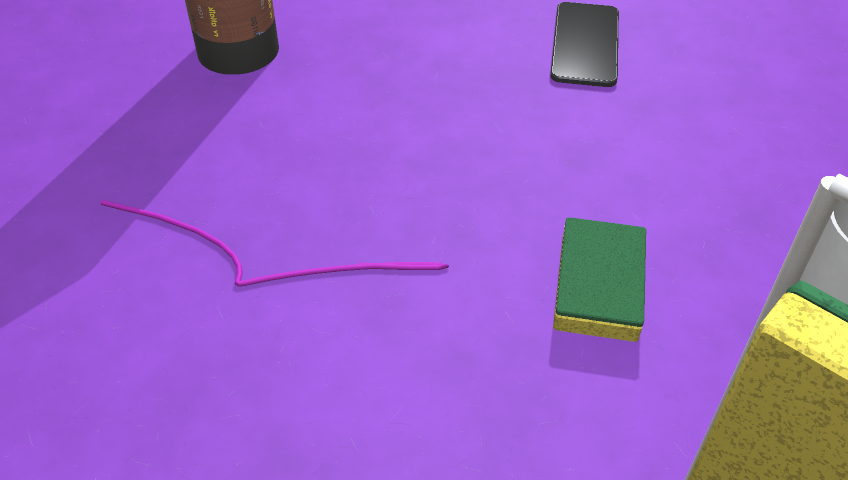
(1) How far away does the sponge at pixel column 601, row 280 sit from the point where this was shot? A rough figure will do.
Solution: Somewhere near 71 cm.
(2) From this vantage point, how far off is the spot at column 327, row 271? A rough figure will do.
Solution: Somewhere near 75 cm.
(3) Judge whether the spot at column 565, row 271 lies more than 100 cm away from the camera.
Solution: Nope.
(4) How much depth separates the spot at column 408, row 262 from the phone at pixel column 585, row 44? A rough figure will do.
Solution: Something like 21 cm.
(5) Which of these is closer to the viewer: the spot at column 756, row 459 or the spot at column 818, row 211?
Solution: I'd say the spot at column 818, row 211.
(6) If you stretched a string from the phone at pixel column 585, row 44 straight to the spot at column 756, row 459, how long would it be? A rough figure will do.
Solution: I get 71 cm.
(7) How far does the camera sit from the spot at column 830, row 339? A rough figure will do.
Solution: 27 cm from the camera.
